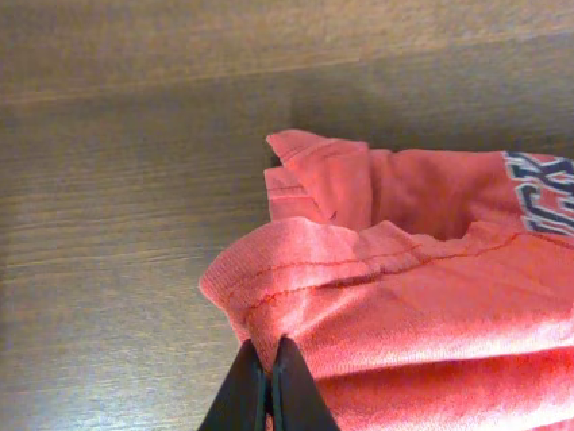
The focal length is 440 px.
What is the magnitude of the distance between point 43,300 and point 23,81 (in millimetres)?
135

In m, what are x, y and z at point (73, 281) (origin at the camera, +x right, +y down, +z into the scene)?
(-0.134, 0.041, 0.271)

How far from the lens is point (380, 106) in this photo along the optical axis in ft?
0.87

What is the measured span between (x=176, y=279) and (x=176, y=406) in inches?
3.32

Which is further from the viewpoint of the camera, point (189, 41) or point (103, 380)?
point (103, 380)

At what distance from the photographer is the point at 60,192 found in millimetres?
264

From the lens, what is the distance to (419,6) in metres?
0.26

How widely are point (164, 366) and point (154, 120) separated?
15.5cm

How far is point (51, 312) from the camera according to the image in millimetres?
273

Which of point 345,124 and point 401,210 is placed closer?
point 401,210

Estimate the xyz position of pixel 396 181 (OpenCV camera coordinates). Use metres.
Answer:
(0.061, -0.019, 0.247)

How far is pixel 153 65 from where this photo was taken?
25.7 cm

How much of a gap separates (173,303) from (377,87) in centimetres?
18.3

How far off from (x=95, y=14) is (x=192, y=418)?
0.846 feet

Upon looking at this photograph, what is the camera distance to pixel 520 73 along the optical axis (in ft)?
0.87

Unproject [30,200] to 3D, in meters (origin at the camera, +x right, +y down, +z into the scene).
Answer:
(-0.158, -0.009, 0.264)

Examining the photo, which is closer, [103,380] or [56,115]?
[56,115]

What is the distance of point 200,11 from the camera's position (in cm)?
25.4

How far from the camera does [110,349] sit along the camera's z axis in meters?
0.28

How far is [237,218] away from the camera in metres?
0.27

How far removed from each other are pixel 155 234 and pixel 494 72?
22.9 centimetres
